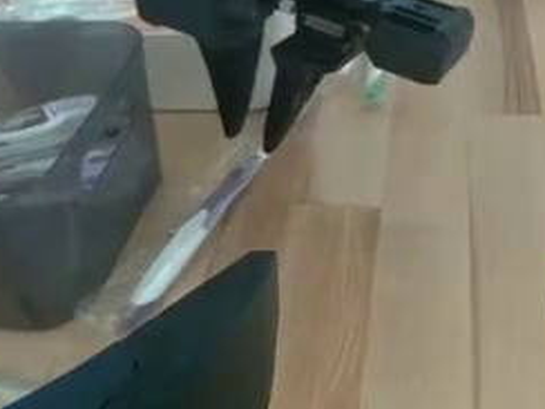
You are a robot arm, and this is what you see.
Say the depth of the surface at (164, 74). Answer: Roughly 0.431 meters.
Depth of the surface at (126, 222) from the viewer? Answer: Roughly 0.369 meters.
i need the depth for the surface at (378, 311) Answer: Roughly 0.315 meters.
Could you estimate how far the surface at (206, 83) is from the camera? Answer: Roughly 0.431 meters.
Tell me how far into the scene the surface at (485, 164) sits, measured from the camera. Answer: Roughly 0.375 meters.
